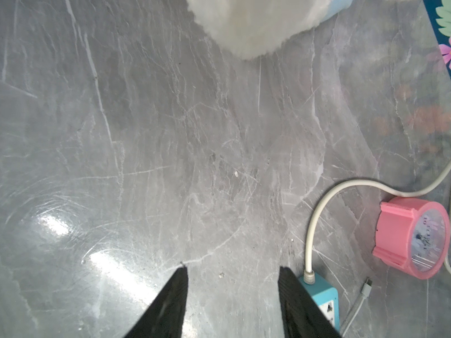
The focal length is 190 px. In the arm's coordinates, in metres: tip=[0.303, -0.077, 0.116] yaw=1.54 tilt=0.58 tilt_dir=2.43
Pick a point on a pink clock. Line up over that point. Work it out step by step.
Pink clock: pixel (413, 231)
Going straight down, the gripper lands at: (197, 220)
Offset right in the image ≈ 0.289 m
Offset up in the image ≈ -0.036 m
Image right, in the arm's axes = (cos(yaw), sin(yaw)) = (cos(1.54), sin(1.54)) = (0.031, 1.000)
Image up, in the arm's axes = (-sin(yaw), cos(yaw)) = (-1.000, 0.031)
Move = offset right · image right + offset up · image up = 0.289 · (0.031, 1.000) + (-0.036) · (-1.000, 0.031) = (0.045, 0.288) m
Target = tip + move = (0.303, -0.077) + (0.045, 0.288) = (0.348, 0.211) m
Length of the move = √(0.045² + 0.288²) = 0.291 m
Lined up before moving (within 0.02 m)? 0.291 ≥ 0.02, so no
